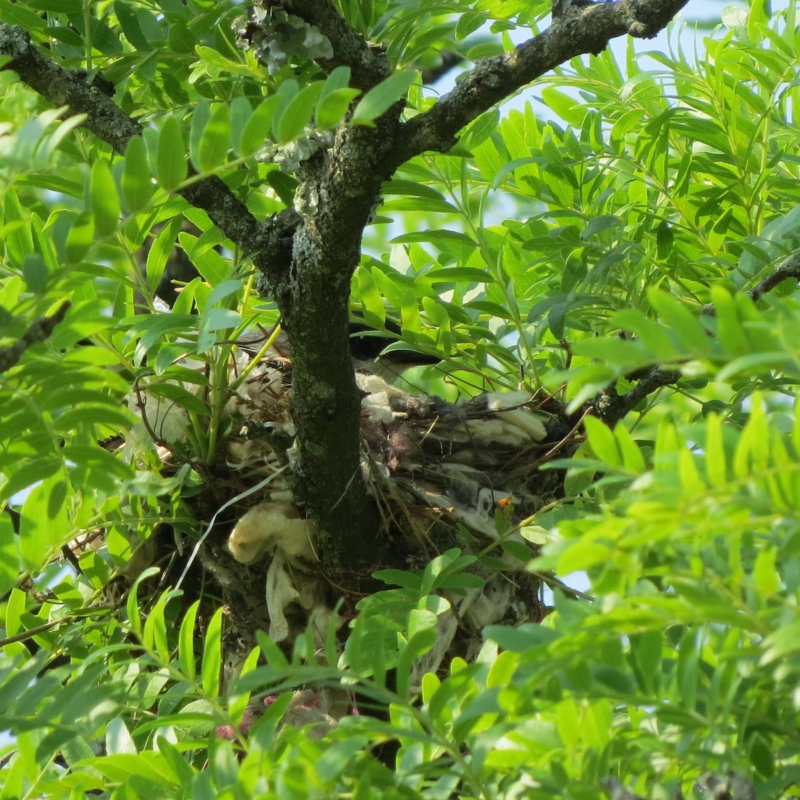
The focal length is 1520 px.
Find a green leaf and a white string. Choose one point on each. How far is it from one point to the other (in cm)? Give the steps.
Green leaf: at (43, 524), depth ≈ 59.9 cm
White string: at (217, 513), depth ≈ 67.3 cm
Gap across the image ≈ 6.0 cm
Depth gap = 67.3 - 59.9 = 7.4 cm
Straight-line distance = √(gap across the image² + depth gap²) = √(6.0² + 7.4²) = 9.5 cm
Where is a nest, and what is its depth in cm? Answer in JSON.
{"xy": [405, 483], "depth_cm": 73.4}
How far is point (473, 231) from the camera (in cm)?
76.3
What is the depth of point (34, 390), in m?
0.508
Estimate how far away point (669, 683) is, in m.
0.461
